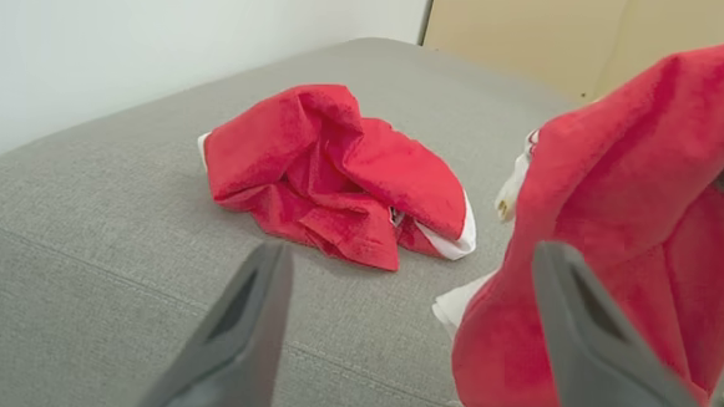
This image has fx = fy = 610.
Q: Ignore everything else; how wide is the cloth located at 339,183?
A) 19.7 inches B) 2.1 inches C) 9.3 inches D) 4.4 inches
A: D
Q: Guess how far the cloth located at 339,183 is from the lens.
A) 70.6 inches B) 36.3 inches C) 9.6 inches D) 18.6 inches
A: D
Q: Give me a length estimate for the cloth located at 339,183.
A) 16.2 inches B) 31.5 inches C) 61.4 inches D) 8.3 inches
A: D
